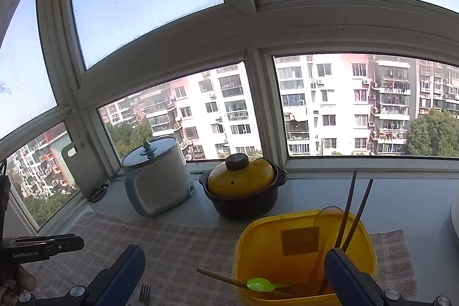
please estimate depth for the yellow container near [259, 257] Approximately 26.5 cm.
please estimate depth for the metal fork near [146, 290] Approximately 35.1 cm.
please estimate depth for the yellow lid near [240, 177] Approximately 43.4 cm.
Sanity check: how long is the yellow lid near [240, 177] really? I make the yellow lid near [240, 177] about 14.5 cm.
